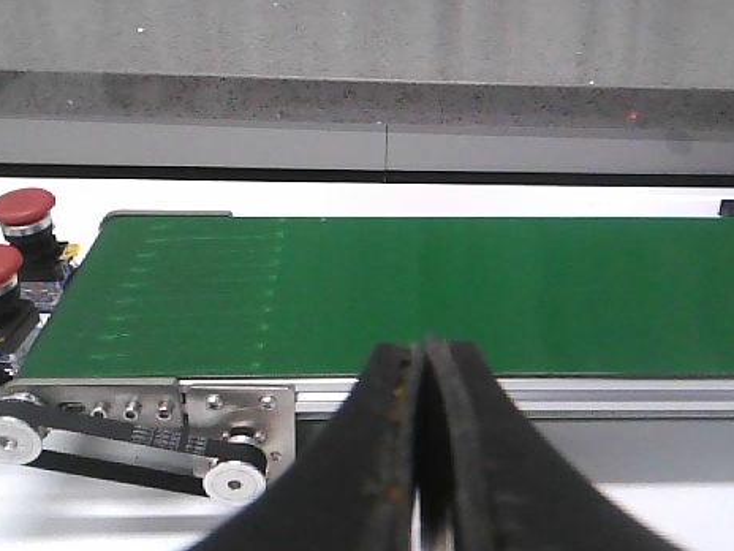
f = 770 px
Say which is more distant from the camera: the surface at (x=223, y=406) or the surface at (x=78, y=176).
surface at (x=78, y=176)
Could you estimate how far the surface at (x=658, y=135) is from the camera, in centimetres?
64.0
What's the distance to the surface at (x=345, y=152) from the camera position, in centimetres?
66.8
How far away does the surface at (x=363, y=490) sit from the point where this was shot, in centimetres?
7.7
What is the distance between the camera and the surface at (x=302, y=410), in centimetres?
37.6
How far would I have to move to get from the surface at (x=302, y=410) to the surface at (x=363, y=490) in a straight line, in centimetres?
30.3
